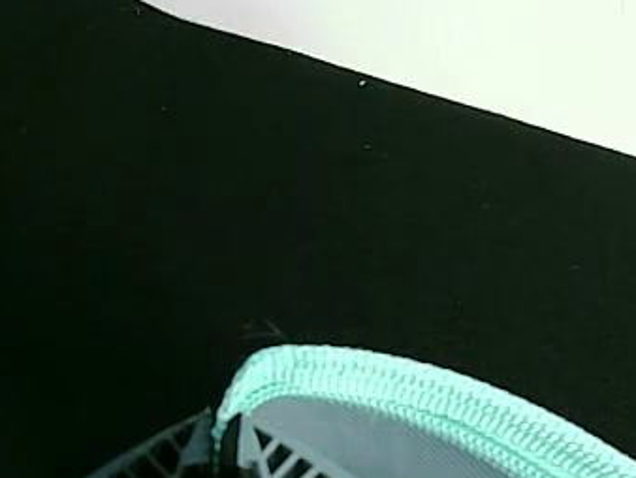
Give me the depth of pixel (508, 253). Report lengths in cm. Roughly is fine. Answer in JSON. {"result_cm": 28}
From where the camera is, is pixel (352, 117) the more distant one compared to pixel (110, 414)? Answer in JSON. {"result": true}
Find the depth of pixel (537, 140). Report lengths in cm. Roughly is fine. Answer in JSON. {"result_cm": 30}
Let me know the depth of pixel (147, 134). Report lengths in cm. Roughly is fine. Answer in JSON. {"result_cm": 27}
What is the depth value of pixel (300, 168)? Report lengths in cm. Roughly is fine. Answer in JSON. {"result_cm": 28}
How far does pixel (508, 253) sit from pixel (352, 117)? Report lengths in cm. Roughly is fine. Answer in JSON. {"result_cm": 7}
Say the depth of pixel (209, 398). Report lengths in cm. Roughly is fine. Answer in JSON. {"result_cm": 25}
